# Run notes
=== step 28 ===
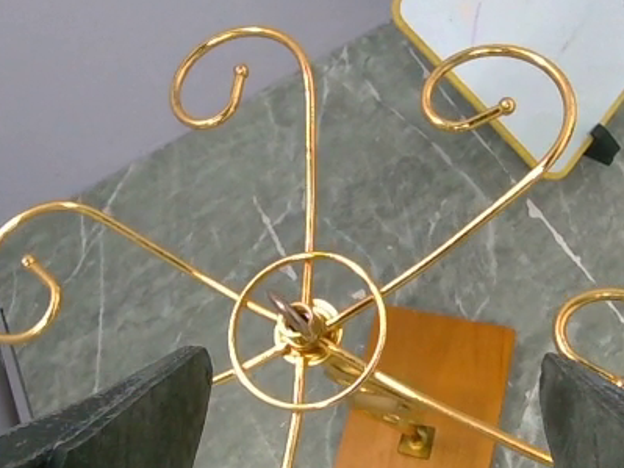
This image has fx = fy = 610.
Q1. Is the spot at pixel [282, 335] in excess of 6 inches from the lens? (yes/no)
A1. yes

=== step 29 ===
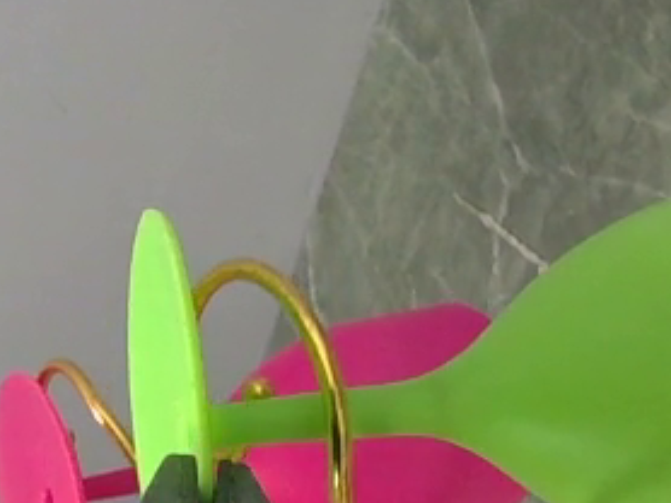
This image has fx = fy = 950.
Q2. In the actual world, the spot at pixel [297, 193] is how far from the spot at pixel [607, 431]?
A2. roughly 21.3 inches

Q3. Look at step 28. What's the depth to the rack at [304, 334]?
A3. roughly 7.9 inches

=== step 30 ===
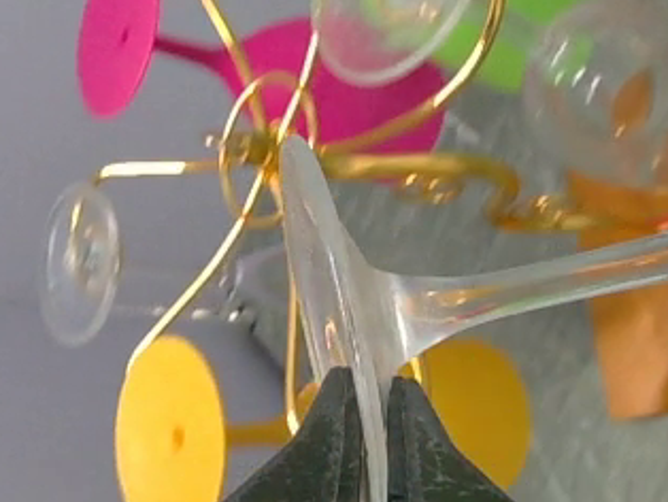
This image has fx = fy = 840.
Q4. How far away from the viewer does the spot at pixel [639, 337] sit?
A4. roughly 20.0 inches

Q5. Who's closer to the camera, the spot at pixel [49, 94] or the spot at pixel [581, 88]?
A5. the spot at pixel [581, 88]

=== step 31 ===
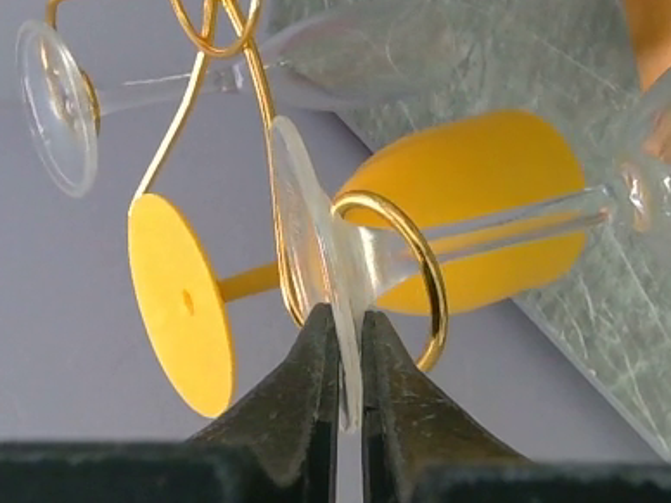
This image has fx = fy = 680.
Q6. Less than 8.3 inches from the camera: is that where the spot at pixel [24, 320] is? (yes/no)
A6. no

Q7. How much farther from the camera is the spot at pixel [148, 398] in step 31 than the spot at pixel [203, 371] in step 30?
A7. 6.7 inches

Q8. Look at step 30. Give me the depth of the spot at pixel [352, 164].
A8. roughly 12.8 inches

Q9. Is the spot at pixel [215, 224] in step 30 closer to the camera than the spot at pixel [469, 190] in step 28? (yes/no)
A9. no

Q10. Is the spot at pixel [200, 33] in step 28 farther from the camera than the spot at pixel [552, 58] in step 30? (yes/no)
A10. yes

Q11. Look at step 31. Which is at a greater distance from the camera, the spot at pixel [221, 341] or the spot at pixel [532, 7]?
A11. the spot at pixel [532, 7]

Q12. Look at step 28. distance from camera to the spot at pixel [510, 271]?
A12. roughly 20.8 inches

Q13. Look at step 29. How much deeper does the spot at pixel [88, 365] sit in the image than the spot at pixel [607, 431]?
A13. roughly 19.6 inches

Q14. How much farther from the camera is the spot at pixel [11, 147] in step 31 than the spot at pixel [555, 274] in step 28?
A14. 3.3 inches

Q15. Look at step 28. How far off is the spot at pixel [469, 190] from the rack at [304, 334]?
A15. roughly 16.2 inches

